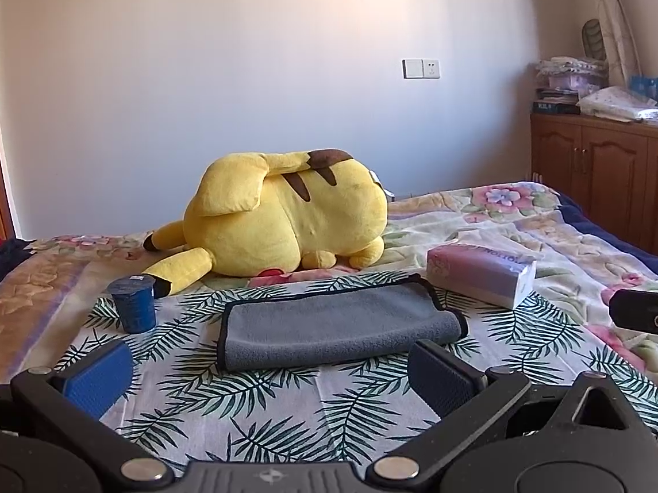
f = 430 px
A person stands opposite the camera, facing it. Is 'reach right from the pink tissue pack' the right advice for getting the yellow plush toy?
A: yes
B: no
A
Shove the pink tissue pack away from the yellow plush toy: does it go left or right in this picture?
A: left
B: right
B
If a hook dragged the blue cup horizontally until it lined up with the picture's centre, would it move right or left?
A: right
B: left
A
